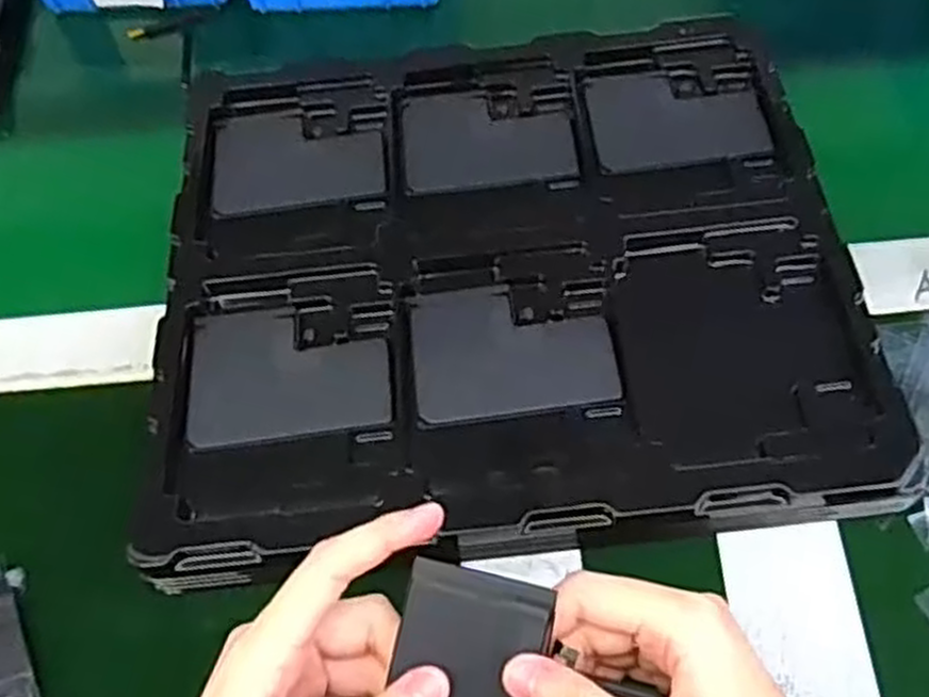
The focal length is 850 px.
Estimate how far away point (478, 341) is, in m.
0.402
